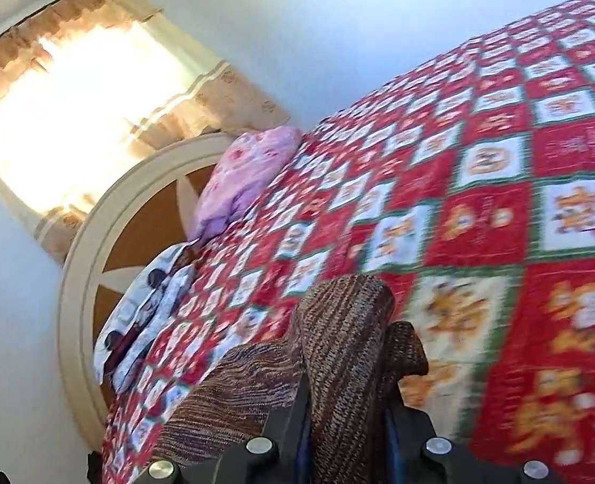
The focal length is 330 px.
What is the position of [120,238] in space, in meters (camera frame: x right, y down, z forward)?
(-0.806, -0.045, 1.332)

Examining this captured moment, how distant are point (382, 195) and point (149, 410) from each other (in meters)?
0.578

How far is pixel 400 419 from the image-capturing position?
74mm

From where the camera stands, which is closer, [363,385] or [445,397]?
[363,385]

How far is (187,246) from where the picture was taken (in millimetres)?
1160

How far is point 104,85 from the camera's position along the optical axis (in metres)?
1.444

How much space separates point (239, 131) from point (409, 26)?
120.5 centimetres

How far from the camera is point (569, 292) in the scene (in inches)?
5.43

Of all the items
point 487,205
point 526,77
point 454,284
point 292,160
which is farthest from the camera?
point 292,160

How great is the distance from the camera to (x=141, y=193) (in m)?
1.420

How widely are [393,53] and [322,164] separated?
148.2 centimetres

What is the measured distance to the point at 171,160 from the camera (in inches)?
60.51

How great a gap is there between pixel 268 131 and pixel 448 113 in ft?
3.697

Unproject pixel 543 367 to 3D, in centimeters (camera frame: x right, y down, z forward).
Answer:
(12.6, 6.1, 12.3)

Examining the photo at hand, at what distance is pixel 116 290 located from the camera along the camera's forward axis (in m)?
1.277

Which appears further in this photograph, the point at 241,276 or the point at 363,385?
the point at 241,276

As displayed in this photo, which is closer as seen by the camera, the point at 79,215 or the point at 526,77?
the point at 526,77

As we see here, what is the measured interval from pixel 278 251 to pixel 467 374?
46.6 cm

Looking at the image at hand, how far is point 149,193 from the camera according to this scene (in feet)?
4.732

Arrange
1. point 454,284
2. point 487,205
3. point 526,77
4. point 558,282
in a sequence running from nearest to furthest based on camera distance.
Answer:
1. point 558,282
2. point 454,284
3. point 487,205
4. point 526,77

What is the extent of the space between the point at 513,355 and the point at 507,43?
0.777 m

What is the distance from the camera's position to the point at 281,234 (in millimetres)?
643

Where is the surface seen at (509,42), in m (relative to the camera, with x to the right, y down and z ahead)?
(0.472, -0.516, 0.556)
